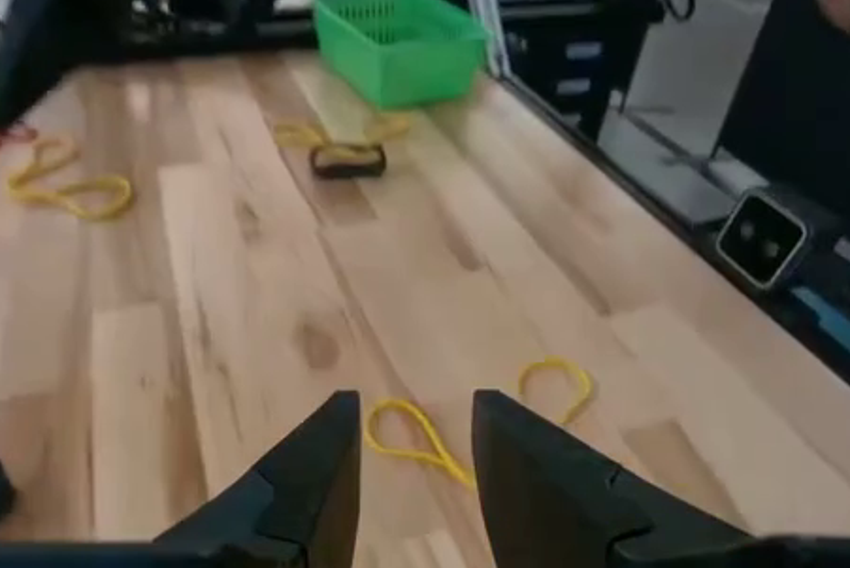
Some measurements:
Q: Say whether the green basket at pixel [391, 53] is less than 100 centimeters from the pincer tips.
Options: No | Yes
A: Yes
